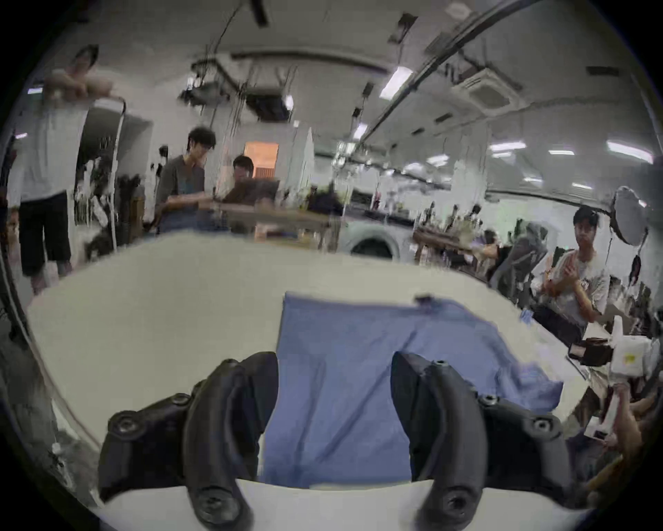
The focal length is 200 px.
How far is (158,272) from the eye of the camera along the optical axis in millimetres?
481

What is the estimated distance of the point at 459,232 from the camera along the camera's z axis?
5.154 ft

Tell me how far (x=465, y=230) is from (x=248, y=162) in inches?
81.78

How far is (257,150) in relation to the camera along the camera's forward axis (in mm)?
5190

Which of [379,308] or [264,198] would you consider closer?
[379,308]

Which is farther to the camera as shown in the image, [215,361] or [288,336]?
[288,336]

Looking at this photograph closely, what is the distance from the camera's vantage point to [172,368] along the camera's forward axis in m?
0.231

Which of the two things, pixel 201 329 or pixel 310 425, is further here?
pixel 201 329

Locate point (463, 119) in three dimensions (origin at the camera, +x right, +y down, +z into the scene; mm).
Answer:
(4838, -5419, 4811)

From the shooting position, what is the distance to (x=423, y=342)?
0.428m

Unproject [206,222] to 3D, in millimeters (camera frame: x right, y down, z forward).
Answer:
(-962, -334, 1295)

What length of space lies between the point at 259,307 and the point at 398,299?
46.9 centimetres

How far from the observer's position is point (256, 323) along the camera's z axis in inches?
16.12

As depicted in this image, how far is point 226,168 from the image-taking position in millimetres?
4971

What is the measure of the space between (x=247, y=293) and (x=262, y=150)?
20.599 ft

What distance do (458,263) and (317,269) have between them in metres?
4.020

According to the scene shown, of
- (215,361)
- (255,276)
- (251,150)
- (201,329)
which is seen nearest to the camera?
(215,361)

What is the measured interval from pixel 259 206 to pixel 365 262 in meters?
0.818

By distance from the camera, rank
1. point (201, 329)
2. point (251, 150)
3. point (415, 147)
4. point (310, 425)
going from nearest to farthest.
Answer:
point (310, 425)
point (201, 329)
point (251, 150)
point (415, 147)

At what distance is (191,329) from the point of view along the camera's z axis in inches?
12.90

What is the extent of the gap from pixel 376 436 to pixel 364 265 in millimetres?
858

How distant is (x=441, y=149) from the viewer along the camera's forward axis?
6091 mm

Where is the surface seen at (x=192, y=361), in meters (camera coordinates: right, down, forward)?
(-0.243, 0.167, 0.261)
